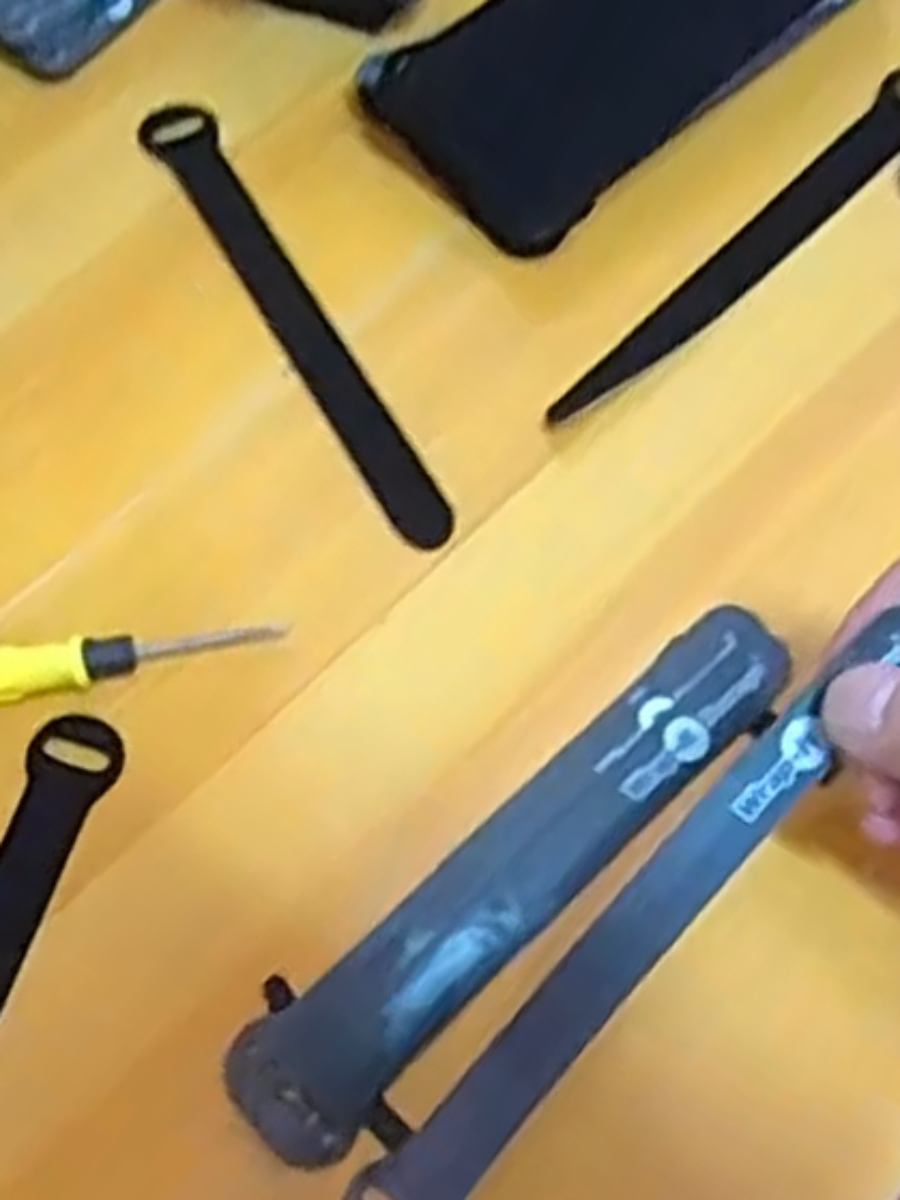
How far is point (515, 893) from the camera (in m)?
0.400
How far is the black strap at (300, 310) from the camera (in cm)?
47.8
